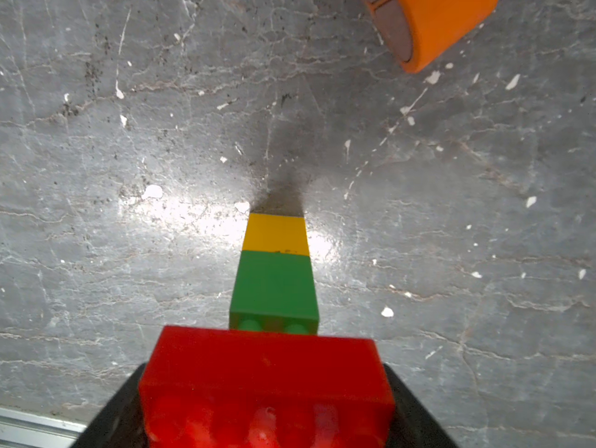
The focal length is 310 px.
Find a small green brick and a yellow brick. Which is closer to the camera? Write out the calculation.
Small green brick: at (275, 292), depth ≈ 12.0 cm
Yellow brick: at (275, 234), depth ≈ 15.6 cm
Comparison: 12.0 < 15.6
Answer: small green brick
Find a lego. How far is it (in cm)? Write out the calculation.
Pixel: (278, 405)
Endpoints: (141, 401), (393, 401)
Span in pixels = 393 - 141 = 252 px
Actual span ≈ 6.4 cm
Depth = focal length * actual span / span in pixels = 310 * 6.4 / 252 = 7.9 cm
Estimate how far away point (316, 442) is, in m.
0.08
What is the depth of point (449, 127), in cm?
15.6
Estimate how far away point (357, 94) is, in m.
0.15
